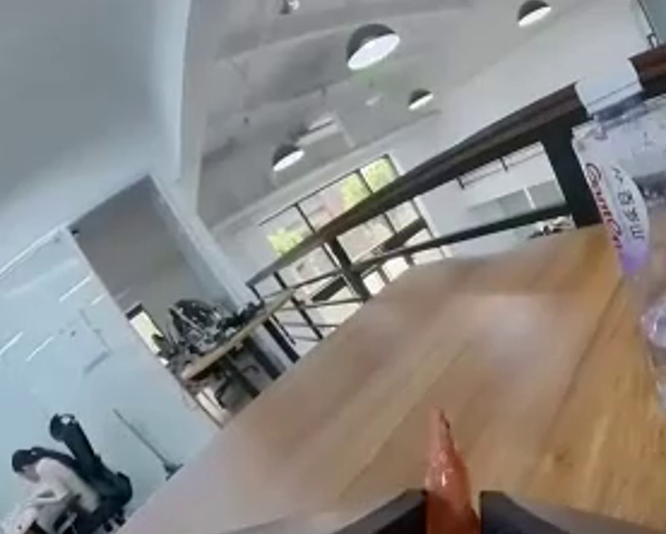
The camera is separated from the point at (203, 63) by 6.0 feet.
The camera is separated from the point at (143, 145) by 10.4 feet.
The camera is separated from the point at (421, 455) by 1.0 feet.
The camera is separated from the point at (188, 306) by 8.0 feet.
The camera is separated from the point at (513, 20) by 15.5 feet.
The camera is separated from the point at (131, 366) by 9.6 feet.
